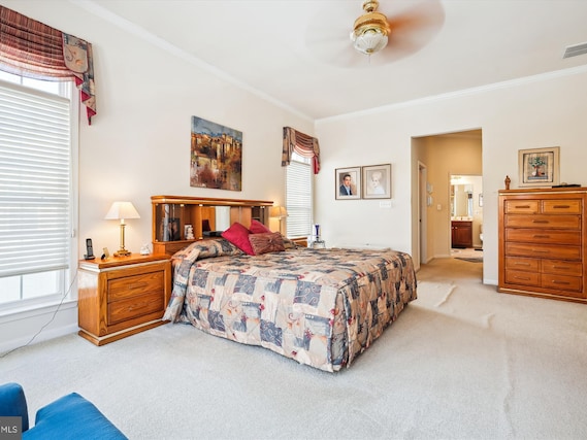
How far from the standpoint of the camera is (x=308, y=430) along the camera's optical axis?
5.10 ft

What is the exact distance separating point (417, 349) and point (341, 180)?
3978 millimetres

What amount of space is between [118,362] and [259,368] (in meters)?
1.06

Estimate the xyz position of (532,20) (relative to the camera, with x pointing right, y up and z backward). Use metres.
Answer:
(2.37, 1.99, -3.13)

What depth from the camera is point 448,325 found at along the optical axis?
306 centimetres

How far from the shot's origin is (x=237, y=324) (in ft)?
8.21

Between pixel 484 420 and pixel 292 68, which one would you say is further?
pixel 292 68

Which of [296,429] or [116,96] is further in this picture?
[116,96]

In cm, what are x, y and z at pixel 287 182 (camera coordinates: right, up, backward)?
(-12, 69, -565)

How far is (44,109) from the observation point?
2546mm

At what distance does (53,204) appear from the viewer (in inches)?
102

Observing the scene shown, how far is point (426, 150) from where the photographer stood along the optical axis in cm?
684

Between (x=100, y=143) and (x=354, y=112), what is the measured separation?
445 cm

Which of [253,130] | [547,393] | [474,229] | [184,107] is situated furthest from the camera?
[474,229]

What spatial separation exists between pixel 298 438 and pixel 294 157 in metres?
4.97

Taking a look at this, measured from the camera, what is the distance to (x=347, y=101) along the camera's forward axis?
208 inches

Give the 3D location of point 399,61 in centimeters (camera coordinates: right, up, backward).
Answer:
(133, 199, -387)

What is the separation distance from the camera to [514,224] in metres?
4.21

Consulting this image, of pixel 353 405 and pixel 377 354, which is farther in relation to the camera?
pixel 377 354

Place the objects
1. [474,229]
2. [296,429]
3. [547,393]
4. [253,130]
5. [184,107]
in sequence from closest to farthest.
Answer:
[296,429], [547,393], [184,107], [253,130], [474,229]

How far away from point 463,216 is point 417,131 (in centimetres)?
647

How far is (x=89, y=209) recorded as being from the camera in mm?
2819

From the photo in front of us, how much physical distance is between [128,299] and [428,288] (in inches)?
157
